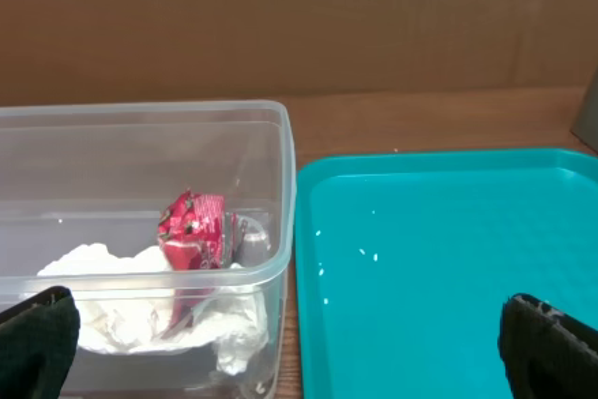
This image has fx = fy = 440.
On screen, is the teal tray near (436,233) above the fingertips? yes
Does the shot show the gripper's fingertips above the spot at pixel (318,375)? yes
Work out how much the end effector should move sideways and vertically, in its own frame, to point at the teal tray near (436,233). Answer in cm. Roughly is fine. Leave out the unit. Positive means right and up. [12, -14]
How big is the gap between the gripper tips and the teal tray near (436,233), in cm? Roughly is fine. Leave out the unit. 29
